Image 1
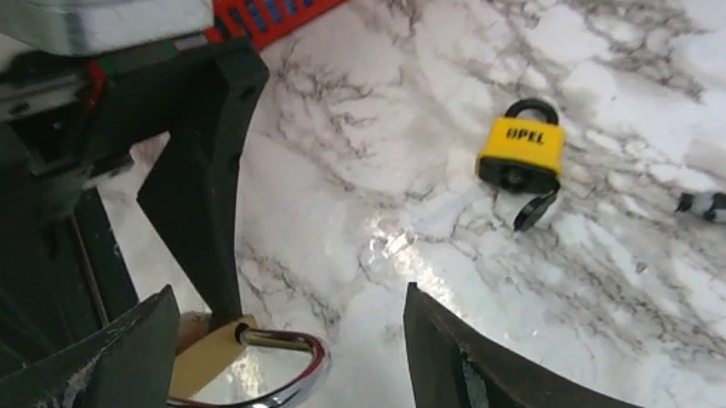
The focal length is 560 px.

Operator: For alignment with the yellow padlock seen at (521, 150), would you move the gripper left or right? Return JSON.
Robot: {"value": "right"}
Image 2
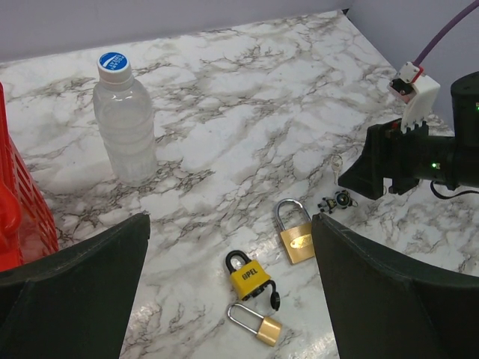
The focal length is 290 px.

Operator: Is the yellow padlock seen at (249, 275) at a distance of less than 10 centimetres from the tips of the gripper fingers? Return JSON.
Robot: {"value": false}
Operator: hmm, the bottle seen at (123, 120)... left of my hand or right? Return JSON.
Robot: {"value": "left"}
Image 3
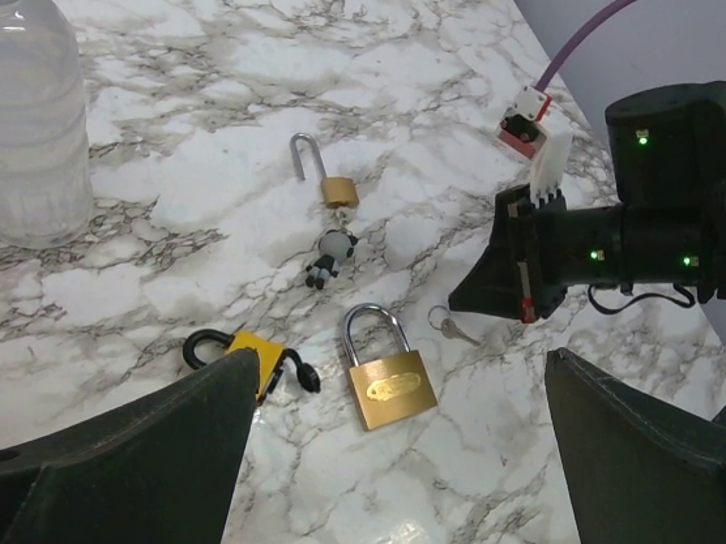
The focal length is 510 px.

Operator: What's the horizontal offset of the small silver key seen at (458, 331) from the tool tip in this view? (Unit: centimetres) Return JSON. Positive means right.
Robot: {"right_cm": 4.0}
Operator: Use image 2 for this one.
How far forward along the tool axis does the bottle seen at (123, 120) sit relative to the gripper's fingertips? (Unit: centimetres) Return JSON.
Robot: {"value_cm": 17.4}
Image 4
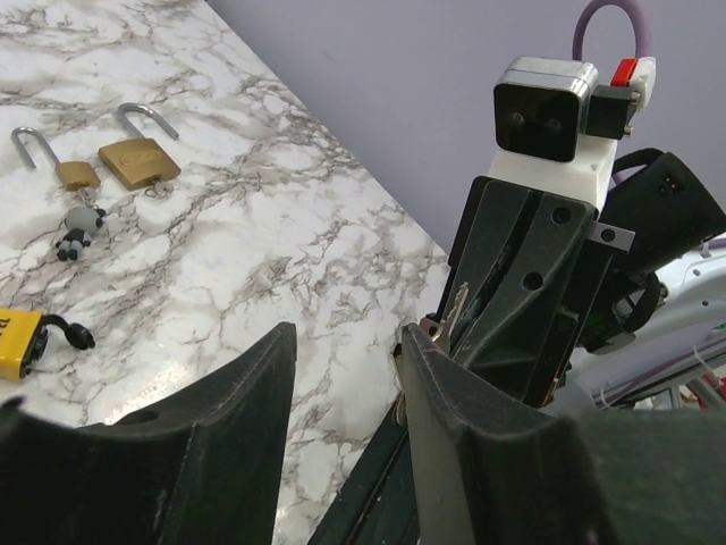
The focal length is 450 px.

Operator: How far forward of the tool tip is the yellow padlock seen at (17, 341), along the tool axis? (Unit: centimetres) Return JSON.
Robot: {"value_cm": 7.7}
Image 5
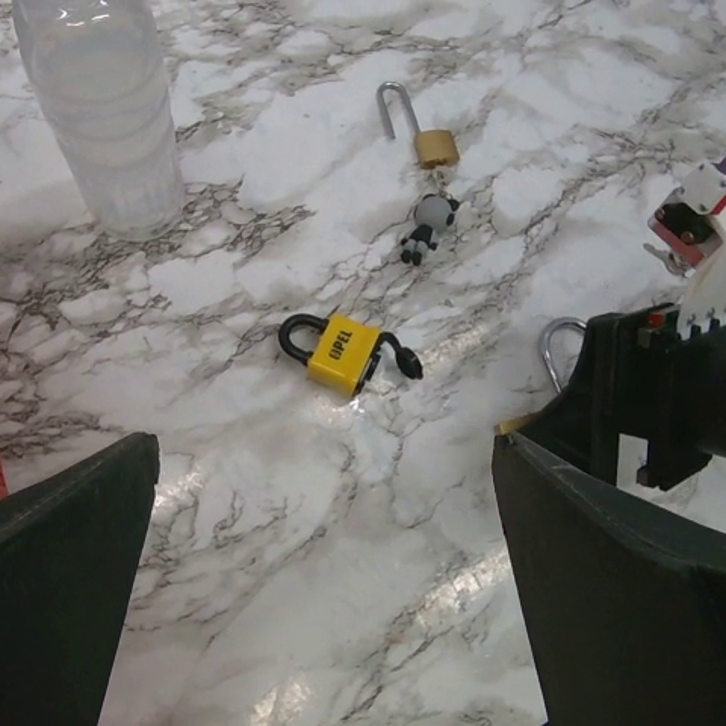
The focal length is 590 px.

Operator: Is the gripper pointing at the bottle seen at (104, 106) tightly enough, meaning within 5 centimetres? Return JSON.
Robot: {"value": false}
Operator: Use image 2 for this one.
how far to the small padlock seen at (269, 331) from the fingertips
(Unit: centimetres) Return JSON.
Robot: {"value_cm": 28.6}
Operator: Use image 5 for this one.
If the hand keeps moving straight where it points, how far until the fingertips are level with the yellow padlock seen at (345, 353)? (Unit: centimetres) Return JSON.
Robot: {"value_cm": 17.1}
